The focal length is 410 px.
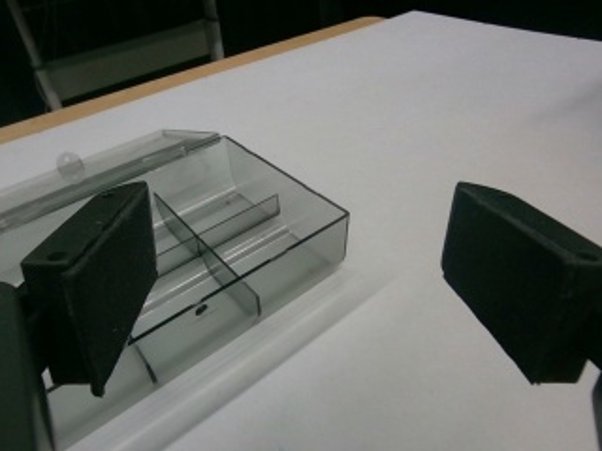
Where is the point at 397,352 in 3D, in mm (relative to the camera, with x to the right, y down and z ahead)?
(47, 62, 204)

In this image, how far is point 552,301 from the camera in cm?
7.9

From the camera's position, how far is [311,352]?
0.671ft

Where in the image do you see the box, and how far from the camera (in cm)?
[249, 233], 26.4 cm

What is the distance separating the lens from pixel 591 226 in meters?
0.272

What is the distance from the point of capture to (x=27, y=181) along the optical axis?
33.0 cm

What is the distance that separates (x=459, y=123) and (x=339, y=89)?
140mm

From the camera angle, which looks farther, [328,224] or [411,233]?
[411,233]

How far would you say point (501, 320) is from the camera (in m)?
0.093

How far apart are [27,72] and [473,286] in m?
1.867

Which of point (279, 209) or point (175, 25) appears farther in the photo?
point (175, 25)

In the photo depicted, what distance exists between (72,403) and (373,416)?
127 millimetres

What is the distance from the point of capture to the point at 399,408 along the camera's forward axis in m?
0.182

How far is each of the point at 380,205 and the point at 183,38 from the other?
5.849 feet

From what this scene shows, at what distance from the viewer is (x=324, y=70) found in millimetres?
512

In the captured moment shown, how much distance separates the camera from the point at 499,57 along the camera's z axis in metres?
0.519

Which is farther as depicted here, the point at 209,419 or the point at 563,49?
the point at 563,49

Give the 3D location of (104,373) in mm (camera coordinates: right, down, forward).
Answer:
(-39, 29, 77)
